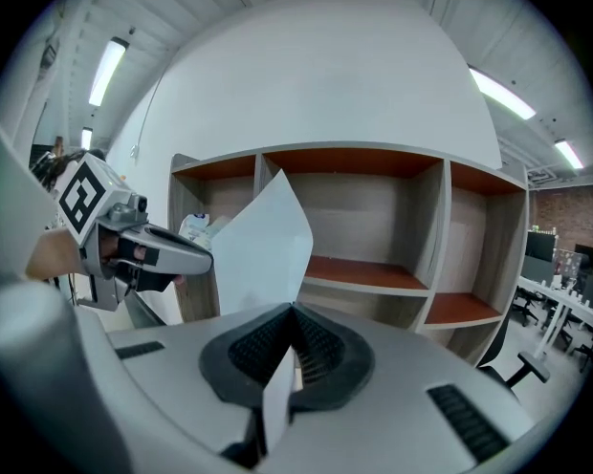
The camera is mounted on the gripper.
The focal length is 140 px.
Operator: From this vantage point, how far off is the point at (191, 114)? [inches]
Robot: about 17.6 in
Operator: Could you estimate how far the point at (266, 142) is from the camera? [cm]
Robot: about 36.2 cm
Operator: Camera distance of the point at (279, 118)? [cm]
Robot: about 34.1 cm
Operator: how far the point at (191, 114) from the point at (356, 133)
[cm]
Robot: about 71.9 cm
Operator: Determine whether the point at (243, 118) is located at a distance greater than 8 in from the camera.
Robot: yes
